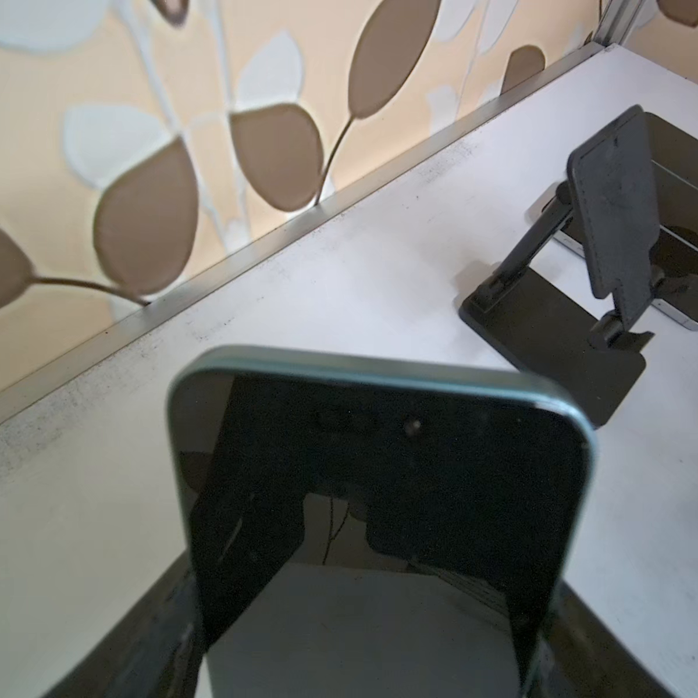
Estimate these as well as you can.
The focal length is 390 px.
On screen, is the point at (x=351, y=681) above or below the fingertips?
Below
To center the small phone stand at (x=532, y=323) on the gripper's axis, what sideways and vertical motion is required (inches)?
Right 4.8 inches, down 0.8 inches
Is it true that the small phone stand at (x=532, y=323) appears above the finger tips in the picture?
Yes
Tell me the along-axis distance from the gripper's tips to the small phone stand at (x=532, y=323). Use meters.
0.188 meters
